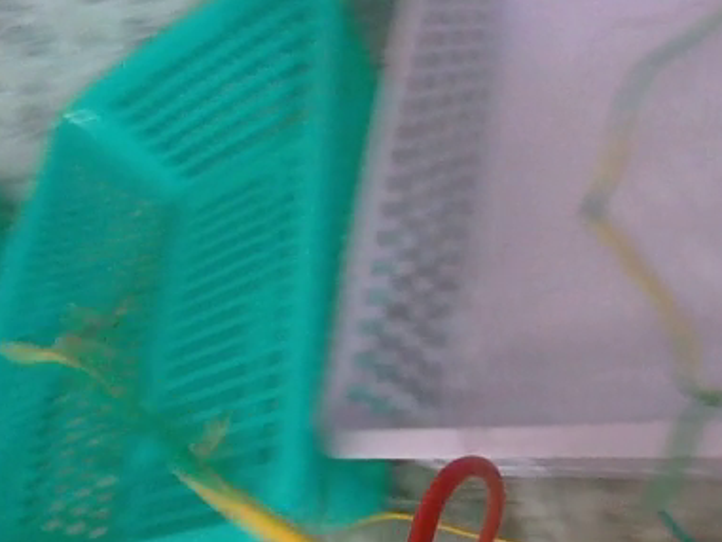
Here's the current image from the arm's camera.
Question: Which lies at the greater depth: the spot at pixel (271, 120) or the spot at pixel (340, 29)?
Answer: The spot at pixel (271, 120)

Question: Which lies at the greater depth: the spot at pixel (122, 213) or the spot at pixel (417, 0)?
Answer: The spot at pixel (122, 213)

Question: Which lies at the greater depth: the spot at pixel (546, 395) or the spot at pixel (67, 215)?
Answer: The spot at pixel (67, 215)

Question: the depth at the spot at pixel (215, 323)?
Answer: Roughly 49.6 centimeters

